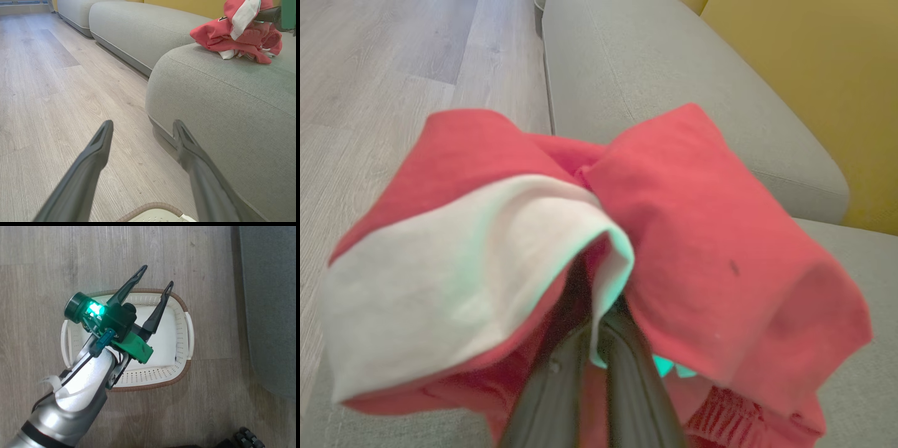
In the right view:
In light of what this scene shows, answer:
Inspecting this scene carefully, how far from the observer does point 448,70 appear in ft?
3.262

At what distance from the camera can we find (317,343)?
0.433m

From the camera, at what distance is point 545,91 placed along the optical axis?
1.122 m

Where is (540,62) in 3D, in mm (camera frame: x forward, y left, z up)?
(1255, 231, 651)

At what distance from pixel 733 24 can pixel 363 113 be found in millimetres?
1182

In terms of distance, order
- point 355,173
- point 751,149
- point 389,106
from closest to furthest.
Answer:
point 751,149
point 355,173
point 389,106

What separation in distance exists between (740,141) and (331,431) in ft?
1.909

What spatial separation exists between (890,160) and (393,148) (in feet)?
3.455

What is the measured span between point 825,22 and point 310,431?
1128 mm

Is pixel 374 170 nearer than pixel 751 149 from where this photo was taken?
No

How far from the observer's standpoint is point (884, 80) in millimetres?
635

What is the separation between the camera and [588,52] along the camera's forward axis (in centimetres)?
66.9

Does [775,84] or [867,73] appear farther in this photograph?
[775,84]

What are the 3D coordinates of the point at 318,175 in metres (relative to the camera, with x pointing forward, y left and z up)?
(0.598, 0.557, 0.097)

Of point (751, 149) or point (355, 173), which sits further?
point (355, 173)

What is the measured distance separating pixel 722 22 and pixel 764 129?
0.799 metres

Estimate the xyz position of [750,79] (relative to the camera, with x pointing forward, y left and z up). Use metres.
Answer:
(0.797, -0.384, 0.368)

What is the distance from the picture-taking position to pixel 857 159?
666 mm

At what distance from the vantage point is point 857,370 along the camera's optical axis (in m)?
0.257

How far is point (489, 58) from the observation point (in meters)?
1.141

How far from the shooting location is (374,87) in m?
0.818

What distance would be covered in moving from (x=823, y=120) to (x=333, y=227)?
1.060 m

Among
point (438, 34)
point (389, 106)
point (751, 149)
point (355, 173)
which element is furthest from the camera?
point (438, 34)
